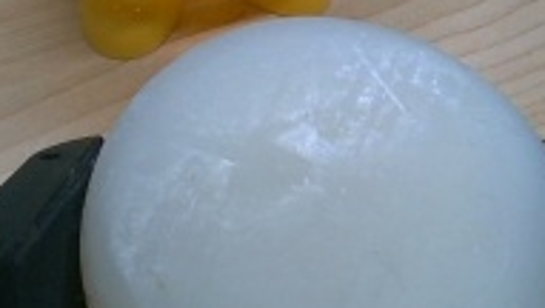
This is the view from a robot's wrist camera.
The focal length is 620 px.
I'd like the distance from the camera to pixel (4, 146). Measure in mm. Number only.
172
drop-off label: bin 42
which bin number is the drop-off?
The drop-off is bin 42.
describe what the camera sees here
A large, scuffed whitish object fills most of the view, with dark parts at the sides and amber-yellow items behind it on a light wood-grain surface.
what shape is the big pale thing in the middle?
It has a rounded outline, cut off at the bottom of the frame.
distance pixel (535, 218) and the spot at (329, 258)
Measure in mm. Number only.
27
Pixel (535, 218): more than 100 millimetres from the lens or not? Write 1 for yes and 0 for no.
0
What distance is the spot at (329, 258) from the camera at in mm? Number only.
72
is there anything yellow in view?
Yes, near the top edge.
